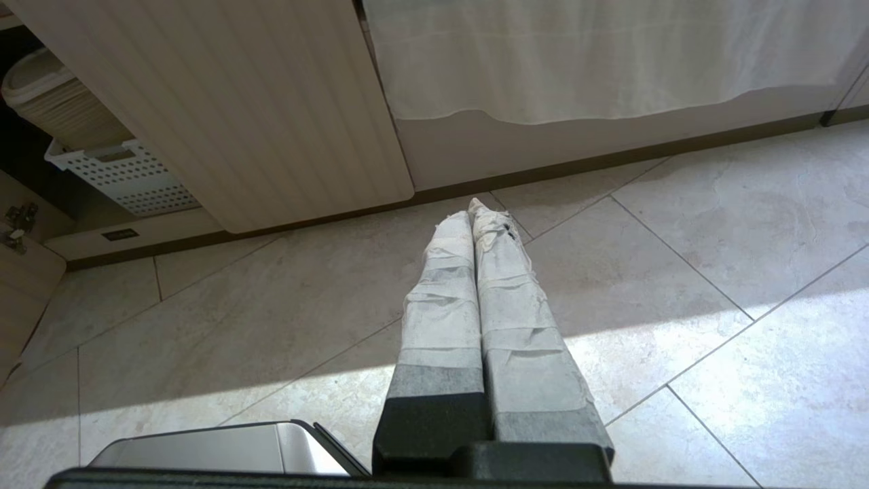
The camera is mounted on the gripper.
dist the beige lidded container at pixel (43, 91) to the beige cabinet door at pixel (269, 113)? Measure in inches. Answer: 15.9
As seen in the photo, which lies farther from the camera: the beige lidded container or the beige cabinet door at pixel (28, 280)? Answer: beige cabinet door
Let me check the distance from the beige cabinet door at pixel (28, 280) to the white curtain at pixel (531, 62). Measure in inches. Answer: 42.5
